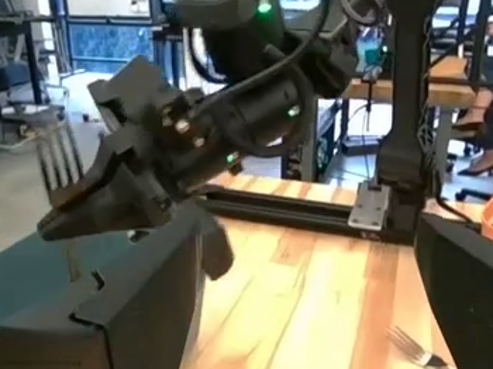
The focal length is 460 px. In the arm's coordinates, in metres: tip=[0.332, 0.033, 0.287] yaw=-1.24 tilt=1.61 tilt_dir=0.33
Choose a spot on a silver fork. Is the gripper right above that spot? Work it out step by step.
Silver fork: at (426, 359)
Where the gripper would land: below the image
Offset right in the image ~ 0.157 m
Offset up in the image ~ 0.277 m
Image right, in the arm's axes = (cos(yaw), sin(yaw)) = (cos(-1.24), sin(-1.24)) = (0.325, -0.946)
Image up, in the arm's axes = (-sin(yaw), cos(yaw)) = (0.946, 0.325)
Move = offset right * image right + offset up * image up = 0.157 * (0.325, -0.946) + 0.277 * (0.946, 0.325) = (0.313, -0.058) m
Target = tip + move = (0.332, 0.033) + (0.313, -0.058) = (0.645, -0.025) m
Length of the move = sqrt(0.313**2 + (-0.058)**2) = 0.318 m
Lined up (within 0.02 m)? 0.318 >= 0.02, so no
